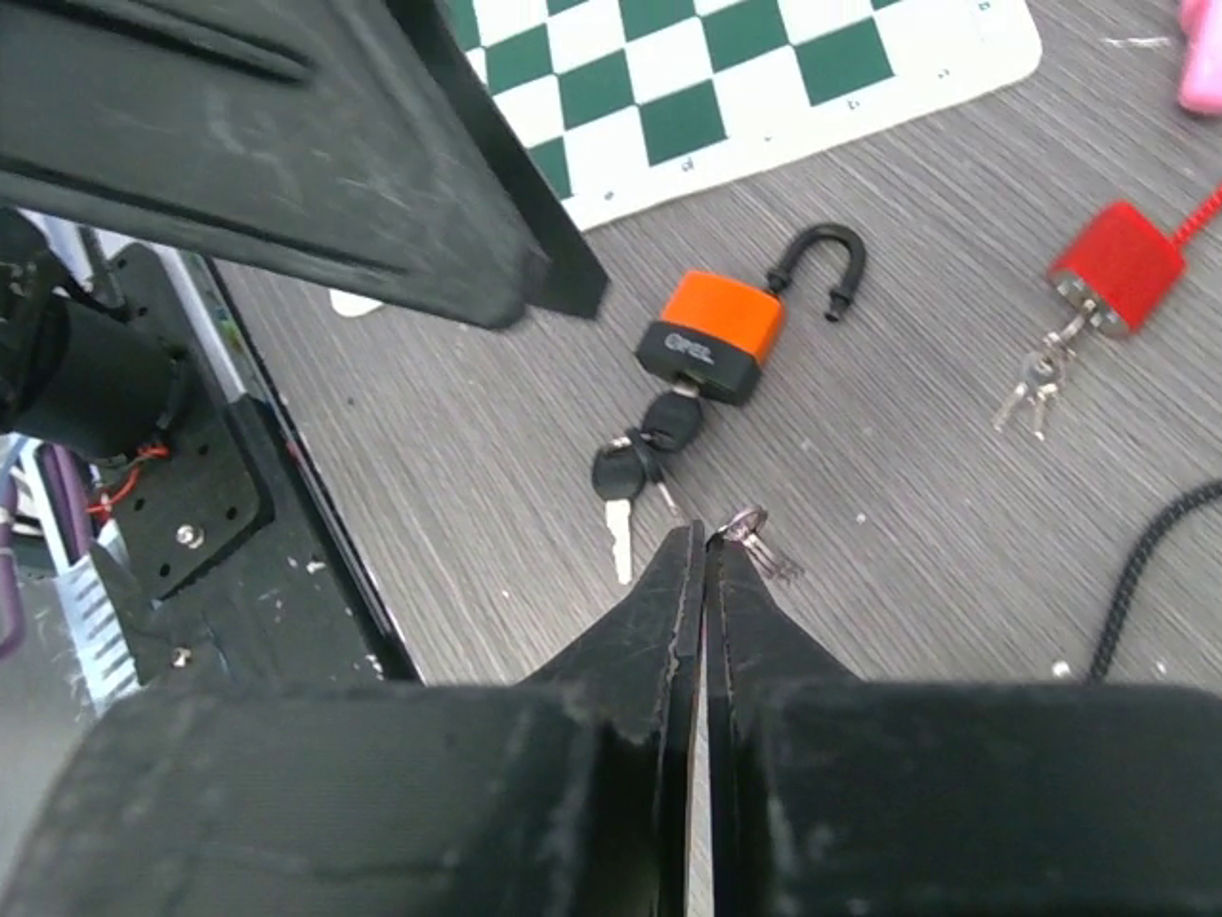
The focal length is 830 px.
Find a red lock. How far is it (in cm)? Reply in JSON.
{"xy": [1117, 268], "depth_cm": 26.7}
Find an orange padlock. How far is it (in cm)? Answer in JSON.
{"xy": [707, 342], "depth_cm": 30.4}
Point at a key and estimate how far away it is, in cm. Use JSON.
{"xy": [617, 469], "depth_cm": 31.8}
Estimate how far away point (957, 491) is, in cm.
28.6
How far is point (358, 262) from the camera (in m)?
0.102
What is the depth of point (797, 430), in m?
0.309
